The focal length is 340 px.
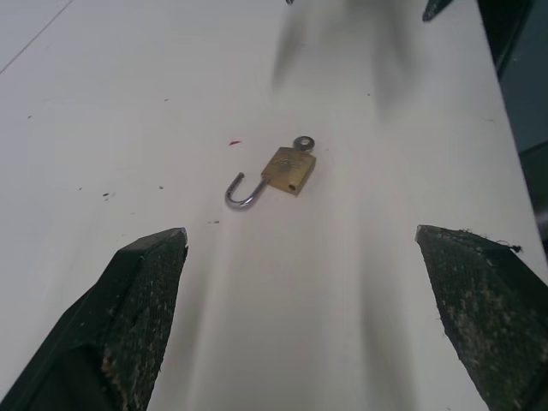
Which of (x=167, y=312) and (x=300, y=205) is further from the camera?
(x=300, y=205)

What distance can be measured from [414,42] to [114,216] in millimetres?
237

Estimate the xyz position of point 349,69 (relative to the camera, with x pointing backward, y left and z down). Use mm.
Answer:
(-237, -52, -99)

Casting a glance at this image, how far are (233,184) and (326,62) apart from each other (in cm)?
12.3

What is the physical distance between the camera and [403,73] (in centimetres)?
23.0

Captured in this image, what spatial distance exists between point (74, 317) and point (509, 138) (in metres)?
0.22

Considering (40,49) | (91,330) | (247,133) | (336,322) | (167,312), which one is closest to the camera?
(91,330)

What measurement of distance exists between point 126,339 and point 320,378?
0.313 feet

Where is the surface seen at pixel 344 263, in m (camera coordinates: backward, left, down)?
(-0.162, -0.033, 0.025)

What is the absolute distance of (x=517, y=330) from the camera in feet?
0.21

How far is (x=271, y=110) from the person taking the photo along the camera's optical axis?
22.1cm

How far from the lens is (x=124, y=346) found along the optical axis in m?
0.06

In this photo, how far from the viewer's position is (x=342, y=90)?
0.742 ft

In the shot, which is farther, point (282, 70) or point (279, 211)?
point (282, 70)

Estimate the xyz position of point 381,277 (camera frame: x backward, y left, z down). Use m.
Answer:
(-0.157, -0.049, 0.030)

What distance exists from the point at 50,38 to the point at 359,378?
1.198 ft

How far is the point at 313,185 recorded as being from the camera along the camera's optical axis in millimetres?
188

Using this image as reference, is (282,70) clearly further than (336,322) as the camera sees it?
Yes

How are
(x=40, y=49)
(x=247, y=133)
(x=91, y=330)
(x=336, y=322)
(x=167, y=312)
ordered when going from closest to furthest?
(x=91, y=330) → (x=167, y=312) → (x=336, y=322) → (x=247, y=133) → (x=40, y=49)

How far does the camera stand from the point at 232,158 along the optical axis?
0.664 ft

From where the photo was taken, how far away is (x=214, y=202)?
18.6cm

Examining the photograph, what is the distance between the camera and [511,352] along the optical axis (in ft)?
0.21

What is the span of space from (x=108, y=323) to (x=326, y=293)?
110 millimetres
